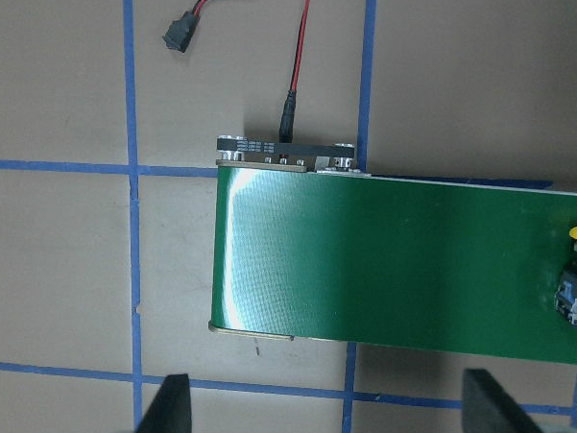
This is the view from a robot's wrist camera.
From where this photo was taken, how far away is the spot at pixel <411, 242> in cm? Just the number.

38.2

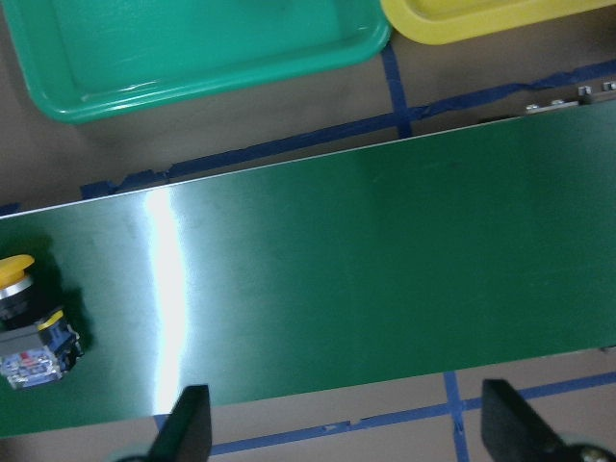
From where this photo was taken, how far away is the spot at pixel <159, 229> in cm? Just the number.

27.8

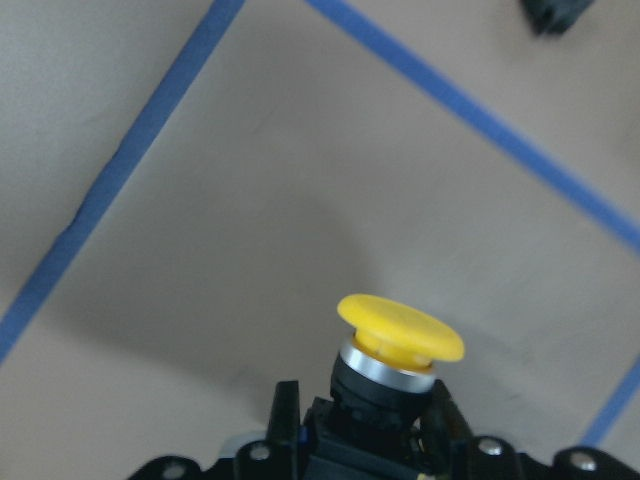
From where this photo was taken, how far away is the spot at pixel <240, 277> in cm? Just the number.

21.3

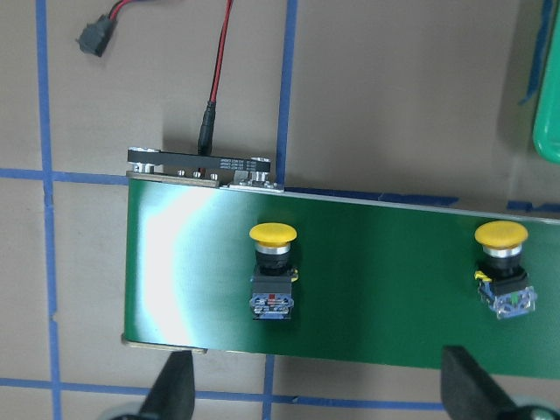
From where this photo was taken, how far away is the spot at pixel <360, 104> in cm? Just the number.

40.1

